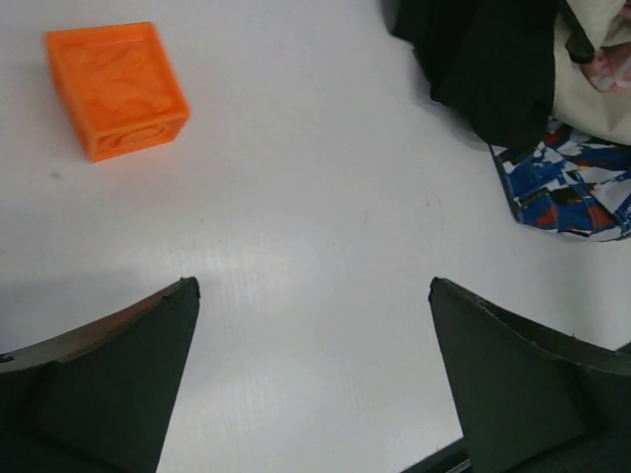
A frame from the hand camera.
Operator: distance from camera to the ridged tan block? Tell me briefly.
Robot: I'd need a view that shows the ridged tan block, and this one doesn't.
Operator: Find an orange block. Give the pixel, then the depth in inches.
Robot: [115, 87], 7.8 inches
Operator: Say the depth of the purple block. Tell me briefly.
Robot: No purple block in view, so I can't say.
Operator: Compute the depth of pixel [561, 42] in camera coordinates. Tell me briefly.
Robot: 14.5 inches from the camera.
